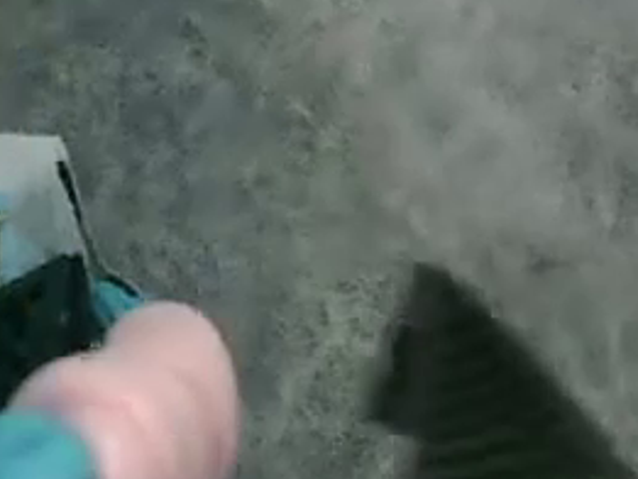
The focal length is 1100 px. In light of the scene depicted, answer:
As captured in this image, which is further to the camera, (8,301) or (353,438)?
(353,438)

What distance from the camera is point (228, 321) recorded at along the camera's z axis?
162 mm

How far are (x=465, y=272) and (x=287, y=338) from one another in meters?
0.03

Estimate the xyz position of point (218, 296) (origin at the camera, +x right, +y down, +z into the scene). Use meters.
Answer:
(-0.015, 0.008, 0.162)

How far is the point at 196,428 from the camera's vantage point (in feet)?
0.35

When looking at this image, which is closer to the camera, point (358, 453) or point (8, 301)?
point (8, 301)

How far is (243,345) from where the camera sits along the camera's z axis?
0.16 m

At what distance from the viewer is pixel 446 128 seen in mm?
172

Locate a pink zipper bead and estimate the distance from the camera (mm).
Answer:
(147, 431), 101 mm

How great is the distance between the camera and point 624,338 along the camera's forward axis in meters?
0.18

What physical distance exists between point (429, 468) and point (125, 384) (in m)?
0.03

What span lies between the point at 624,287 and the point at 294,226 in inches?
2.08

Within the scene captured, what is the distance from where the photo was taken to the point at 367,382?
0.17 m

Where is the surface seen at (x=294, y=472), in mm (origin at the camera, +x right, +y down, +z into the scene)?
(-4, 33, 164)

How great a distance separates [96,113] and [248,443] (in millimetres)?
52

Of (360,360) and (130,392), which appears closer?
(130,392)

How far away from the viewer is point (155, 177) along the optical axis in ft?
0.52

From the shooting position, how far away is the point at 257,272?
0.536 ft
